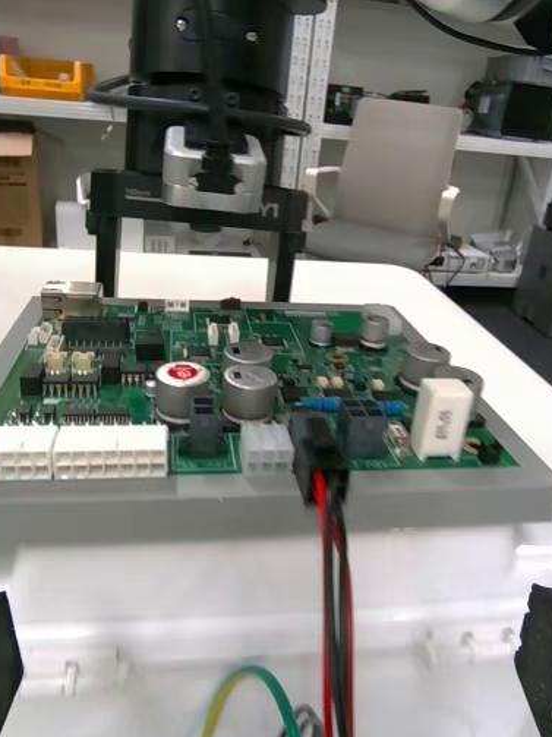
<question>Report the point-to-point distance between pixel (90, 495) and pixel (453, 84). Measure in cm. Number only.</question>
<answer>340.2</answer>
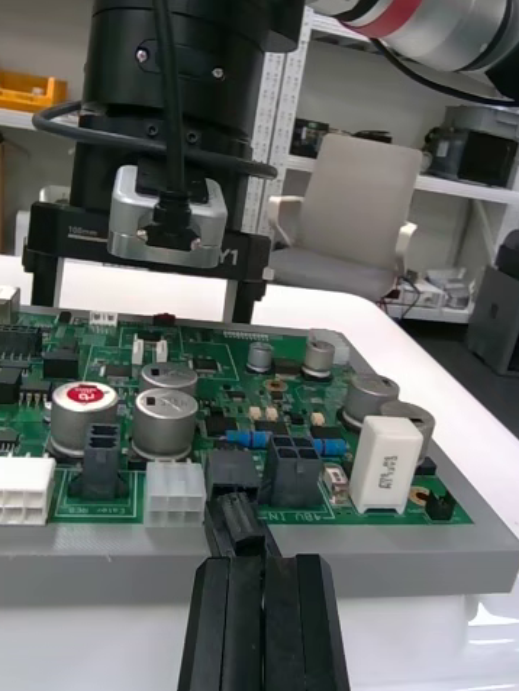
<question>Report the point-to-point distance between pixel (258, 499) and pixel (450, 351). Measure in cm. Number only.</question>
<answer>297.9</answer>
